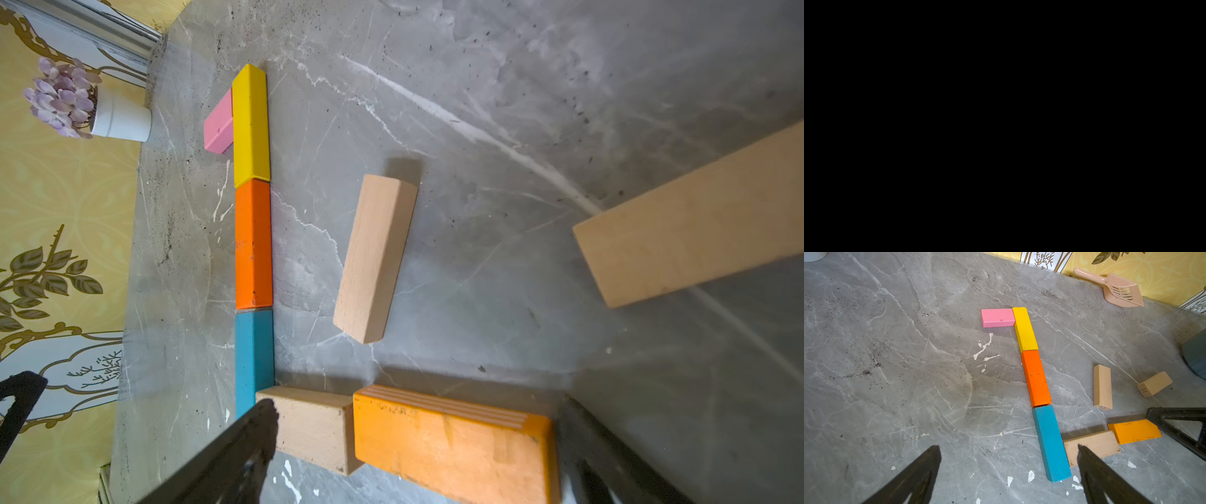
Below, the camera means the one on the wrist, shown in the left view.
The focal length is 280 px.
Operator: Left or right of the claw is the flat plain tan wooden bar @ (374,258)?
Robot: Left.
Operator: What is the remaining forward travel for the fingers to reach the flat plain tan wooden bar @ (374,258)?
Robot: 59 millimetres.
